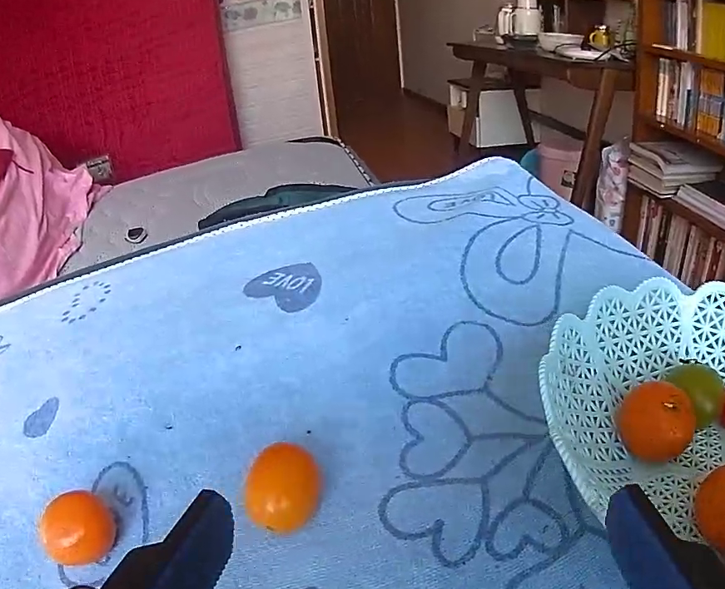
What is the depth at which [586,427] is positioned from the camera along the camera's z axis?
0.212 metres

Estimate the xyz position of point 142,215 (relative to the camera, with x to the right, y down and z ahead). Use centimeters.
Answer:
(-76.8, -28.6, 166.5)

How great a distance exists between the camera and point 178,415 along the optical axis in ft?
0.969

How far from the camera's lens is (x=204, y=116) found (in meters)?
2.783

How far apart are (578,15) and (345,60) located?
354.0 centimetres

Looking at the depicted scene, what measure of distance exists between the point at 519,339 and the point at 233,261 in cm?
27.1

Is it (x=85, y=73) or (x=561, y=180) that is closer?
(x=561, y=180)

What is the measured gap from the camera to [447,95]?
4.055 m

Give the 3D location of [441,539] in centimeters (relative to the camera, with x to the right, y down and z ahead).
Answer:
(3.3, 10.7, 20.5)

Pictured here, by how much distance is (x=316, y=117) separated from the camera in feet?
10.901

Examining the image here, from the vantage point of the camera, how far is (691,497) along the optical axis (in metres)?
0.186

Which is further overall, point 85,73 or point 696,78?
point 85,73

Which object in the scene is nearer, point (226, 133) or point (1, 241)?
point (1, 241)

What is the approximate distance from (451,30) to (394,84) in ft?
5.155

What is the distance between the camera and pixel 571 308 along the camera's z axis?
331 mm

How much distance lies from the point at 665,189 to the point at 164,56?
259.8 centimetres

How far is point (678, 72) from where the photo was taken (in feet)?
4.402

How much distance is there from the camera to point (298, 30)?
3.028m

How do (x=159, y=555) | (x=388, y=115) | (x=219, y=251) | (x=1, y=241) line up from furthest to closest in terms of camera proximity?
1. (x=388, y=115)
2. (x=1, y=241)
3. (x=219, y=251)
4. (x=159, y=555)

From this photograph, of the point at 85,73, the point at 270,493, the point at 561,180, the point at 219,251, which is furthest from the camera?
the point at 85,73

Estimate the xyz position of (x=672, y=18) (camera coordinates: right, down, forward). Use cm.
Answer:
(99.2, -96.9, 130.7)

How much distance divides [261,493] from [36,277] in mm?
1421

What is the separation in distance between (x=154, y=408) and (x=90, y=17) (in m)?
3.031
